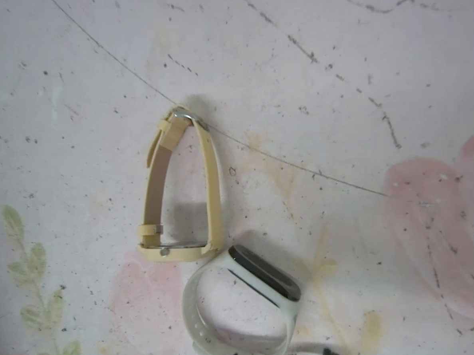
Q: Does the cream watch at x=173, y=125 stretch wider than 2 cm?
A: yes
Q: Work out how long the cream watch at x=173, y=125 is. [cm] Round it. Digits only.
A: 8
